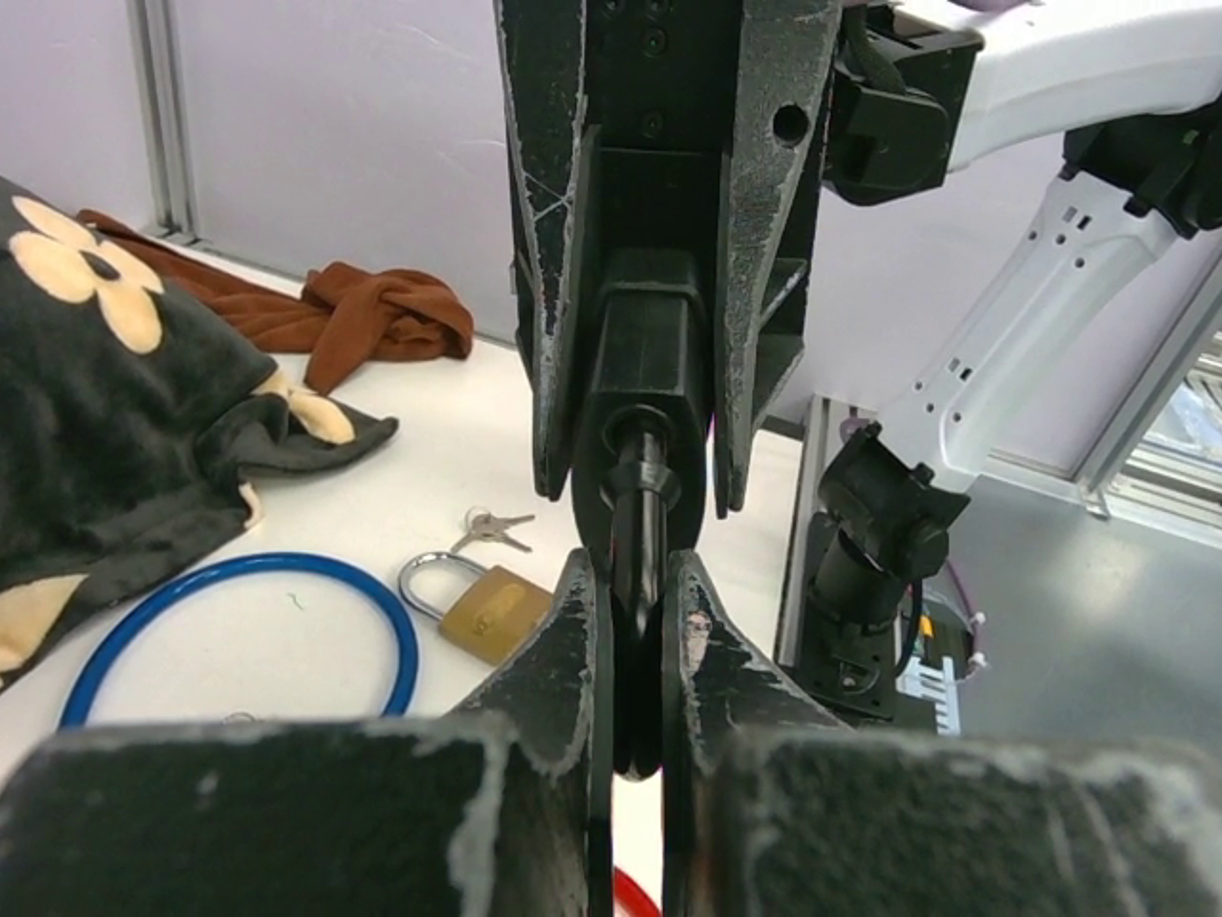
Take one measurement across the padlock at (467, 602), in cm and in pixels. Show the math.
Physical size ≈ 5.5 cm
Edge pixels: (447, 639), (487, 569)
Size in the image = √((487 - 447)² + (639 - 569)²) = 81 px
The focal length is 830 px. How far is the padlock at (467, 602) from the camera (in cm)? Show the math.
Distance = focal length × physical size / size in the image = 830 × 5.5 / 81 = 56.4 cm
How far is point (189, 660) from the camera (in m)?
0.470
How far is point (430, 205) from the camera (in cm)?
83.9
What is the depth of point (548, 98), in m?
0.174
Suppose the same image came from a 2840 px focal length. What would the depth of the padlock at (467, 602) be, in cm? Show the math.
Distance = focal length × physical size / size in the image = 2840 × 5.5 / 81 = 192.8 cm
